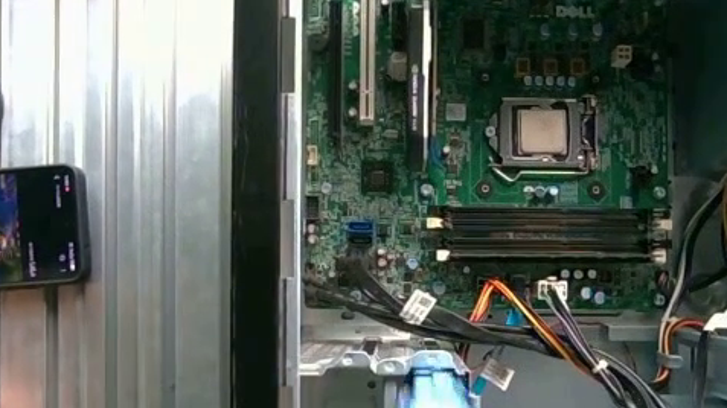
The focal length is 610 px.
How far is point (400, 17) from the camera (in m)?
0.394
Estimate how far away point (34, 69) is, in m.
0.409
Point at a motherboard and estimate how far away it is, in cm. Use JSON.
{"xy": [485, 93], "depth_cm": 40.3}
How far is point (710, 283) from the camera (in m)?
0.412
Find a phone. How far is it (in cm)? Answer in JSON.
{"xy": [8, 227], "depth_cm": 39.4}
